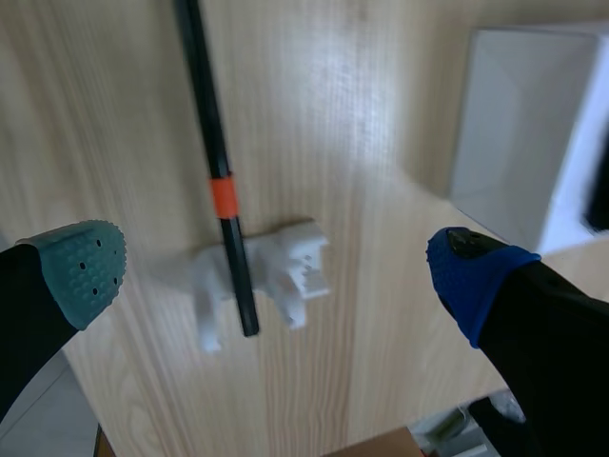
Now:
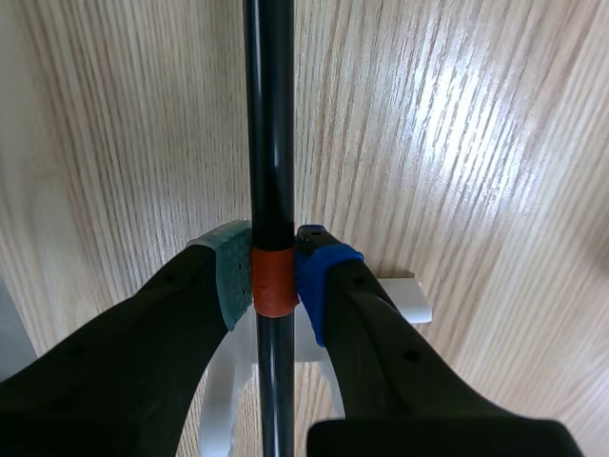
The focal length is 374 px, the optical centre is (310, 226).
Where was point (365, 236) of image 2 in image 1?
[276, 197]
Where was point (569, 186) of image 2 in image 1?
[395, 144]
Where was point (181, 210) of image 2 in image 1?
[147, 200]
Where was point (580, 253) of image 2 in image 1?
[416, 186]
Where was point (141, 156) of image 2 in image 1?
[114, 167]
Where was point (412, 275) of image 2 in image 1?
[313, 219]
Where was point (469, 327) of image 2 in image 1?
[360, 250]
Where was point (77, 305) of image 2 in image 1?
hidden
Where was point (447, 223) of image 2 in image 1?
[327, 179]
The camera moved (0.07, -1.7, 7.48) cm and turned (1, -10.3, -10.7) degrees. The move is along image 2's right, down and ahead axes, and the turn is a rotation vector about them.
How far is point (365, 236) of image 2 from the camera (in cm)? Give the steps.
Match in image 1: (276, 197)
Lens distortion: small
Corrected for the turn = (276, 197) rotated by (-1, 10.3, 10.7) degrees = (348, 204)
Shift in y = 204 - 236 = -32 px
Pixels from centre = 204 - 226 = -22 px
Depth = (focal length * move down - pixels from centre * move ahead) / shift = (374 * (-1.7) - (-22) * 7.48) / (-32) = (-635.8 - (-164.56)) / (-32) = -471.24 / (-32) = 14.7 cm
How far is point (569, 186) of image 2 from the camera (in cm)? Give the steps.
Match in image 1: (395, 144)
Lens distortion: small
Corrected for the turn = (395, 144) rotated by (-1, 10.3, 10.7) degrees = (483, 171)
Shift in x = 483 - 569 = -86 px
Pixels from centre = 483 - 310 = 173 px
Depth = (focal length * move right - pixels from centre * move ahead) / shift = (374 * 0.07 - 173 * 7.48) / (-86) = (26.18 - 1294.04) / (-86) = -1267.86 / (-86) = 14.7 cm
